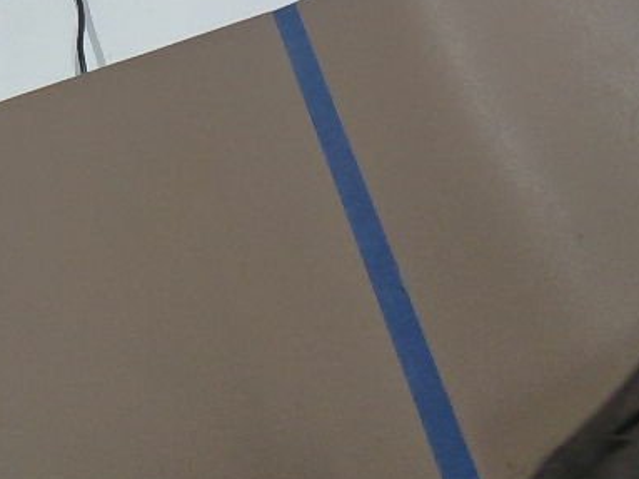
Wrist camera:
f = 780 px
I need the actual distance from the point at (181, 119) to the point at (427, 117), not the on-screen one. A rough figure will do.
I'd say 10 centimetres.
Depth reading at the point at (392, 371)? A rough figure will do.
The camera is 25 centimetres from the point at (392, 371).
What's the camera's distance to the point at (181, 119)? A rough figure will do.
The point at (181, 119) sits about 30 centimetres away.
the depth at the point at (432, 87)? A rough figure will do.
Around 29 centimetres.
